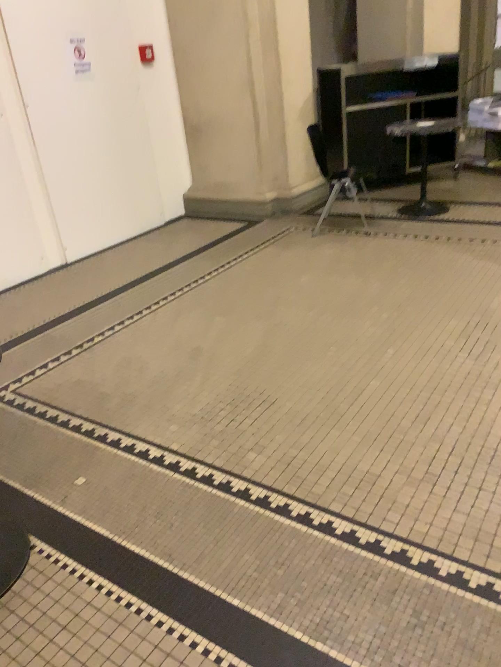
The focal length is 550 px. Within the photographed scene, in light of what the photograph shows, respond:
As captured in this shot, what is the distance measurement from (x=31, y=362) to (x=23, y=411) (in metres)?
0.52

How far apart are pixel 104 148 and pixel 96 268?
1.10 meters

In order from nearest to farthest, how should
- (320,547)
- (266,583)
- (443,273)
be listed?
(266,583), (320,547), (443,273)

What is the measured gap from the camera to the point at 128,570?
168cm

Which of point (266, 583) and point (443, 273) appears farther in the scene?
point (443, 273)

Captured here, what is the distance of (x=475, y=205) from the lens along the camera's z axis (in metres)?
4.93

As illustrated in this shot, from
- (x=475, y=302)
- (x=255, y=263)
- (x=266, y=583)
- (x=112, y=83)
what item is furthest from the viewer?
(x=112, y=83)

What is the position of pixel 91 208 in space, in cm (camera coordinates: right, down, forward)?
(-135, -101, 473)

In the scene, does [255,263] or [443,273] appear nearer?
[443,273]

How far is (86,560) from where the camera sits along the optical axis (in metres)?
1.74

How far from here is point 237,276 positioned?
3945mm

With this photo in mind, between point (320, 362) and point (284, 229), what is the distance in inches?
96.2

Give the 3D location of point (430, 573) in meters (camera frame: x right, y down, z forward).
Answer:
(0.51, 0.70, 1.56)

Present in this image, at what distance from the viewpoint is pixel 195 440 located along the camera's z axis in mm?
2246

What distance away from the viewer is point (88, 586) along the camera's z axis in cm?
165

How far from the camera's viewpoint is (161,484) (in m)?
2.03

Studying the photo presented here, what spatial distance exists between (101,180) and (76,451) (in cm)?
313

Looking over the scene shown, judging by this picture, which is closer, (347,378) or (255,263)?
(347,378)

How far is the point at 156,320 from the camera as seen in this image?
11.1ft

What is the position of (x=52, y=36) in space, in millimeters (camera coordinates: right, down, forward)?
(-1487, -2189, 4176)

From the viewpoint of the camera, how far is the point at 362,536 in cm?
170

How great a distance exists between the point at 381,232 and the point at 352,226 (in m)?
0.30

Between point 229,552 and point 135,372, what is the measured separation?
1316 mm
